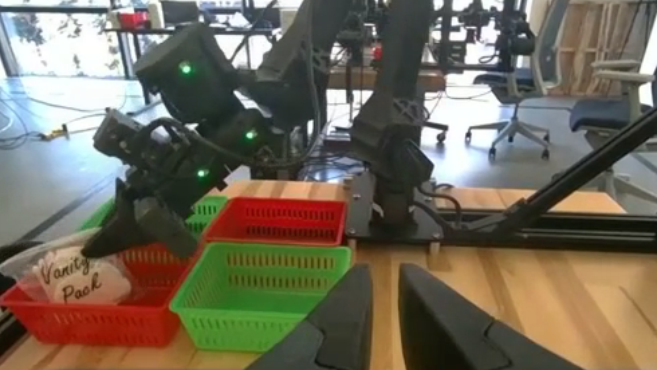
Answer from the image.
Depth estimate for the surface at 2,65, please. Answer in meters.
I'd say 4.45 meters.
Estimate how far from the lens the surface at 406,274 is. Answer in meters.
About 0.10 meters from the camera.
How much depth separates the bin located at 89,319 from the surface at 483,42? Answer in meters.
It's 1.68 meters deeper.
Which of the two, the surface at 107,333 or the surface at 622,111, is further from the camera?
The surface at 622,111 is deeper.
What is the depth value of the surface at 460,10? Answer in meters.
About 2.30 meters from the camera.
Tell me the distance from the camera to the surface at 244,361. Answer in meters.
Around 0.39 meters.
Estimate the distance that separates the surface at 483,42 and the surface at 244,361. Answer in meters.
approx 2.05 meters
